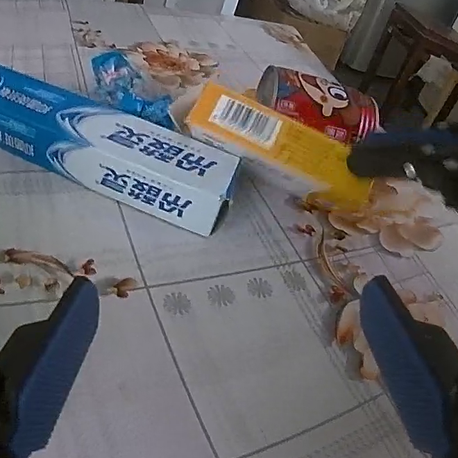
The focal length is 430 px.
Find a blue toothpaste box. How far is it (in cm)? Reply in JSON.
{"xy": [94, 148], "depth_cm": 23.1}
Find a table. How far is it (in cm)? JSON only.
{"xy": [238, 417], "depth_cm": 16.8}
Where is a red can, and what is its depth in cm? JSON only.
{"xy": [322, 105], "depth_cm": 30.6}
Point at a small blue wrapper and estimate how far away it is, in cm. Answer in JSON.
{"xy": [120, 79], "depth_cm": 29.8}
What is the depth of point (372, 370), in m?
0.204
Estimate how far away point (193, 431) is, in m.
0.158
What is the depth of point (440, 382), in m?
0.070
